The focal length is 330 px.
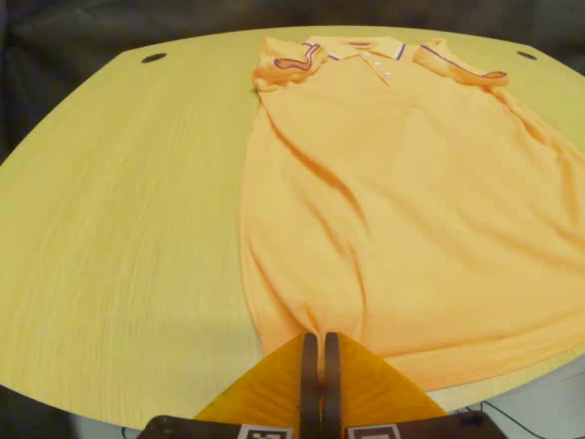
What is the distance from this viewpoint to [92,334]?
178mm

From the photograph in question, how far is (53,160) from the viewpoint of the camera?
1.070 feet

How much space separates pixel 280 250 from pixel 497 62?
63.1cm

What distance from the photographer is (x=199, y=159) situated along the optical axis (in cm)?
29.5

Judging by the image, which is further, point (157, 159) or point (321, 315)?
point (157, 159)

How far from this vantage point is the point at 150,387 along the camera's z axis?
15.5 cm

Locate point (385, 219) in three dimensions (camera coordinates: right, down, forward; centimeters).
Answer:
(6.6, 0.1, 22.2)

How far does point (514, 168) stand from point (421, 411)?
0.282 meters

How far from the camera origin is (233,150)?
30.0 cm

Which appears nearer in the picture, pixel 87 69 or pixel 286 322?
pixel 286 322

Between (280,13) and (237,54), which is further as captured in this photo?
(280,13)

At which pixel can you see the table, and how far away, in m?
(100, 230), 0.241 m

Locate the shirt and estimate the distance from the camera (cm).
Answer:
(419, 220), 22.0 cm

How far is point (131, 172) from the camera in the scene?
29.2 cm

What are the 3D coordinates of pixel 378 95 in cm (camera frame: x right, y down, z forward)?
(10.5, -17.5, 35.9)

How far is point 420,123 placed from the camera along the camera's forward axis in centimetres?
30.6

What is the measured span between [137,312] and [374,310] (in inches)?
6.08

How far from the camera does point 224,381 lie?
15.9cm

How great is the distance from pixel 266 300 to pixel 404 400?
0.117 meters
